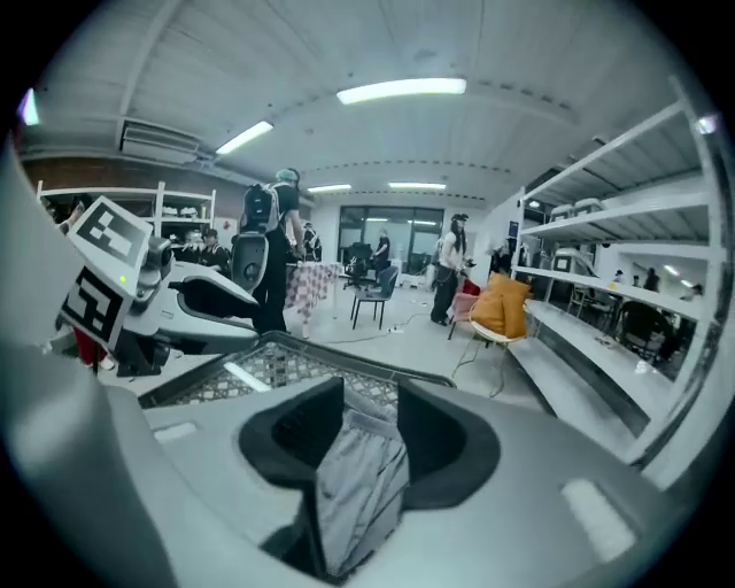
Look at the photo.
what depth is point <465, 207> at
about 4.32 m
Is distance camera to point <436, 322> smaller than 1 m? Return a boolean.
false
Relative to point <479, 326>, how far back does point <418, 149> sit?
about 1.22 m
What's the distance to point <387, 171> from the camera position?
about 3.48 m
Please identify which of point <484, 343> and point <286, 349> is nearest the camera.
point <286, 349>
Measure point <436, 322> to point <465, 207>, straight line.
about 3.76 m
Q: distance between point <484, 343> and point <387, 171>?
about 3.93 m
